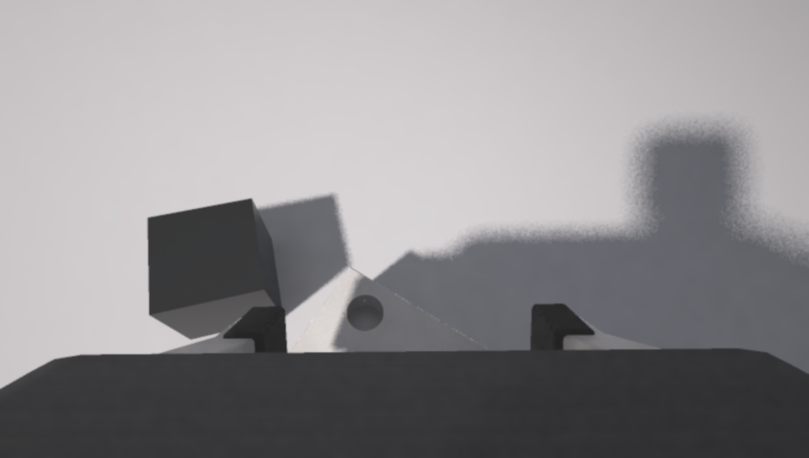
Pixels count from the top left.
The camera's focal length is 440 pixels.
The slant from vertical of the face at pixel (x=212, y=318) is 0°.
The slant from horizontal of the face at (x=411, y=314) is 0°.
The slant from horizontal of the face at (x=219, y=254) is 0°.
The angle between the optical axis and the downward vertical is 26°.
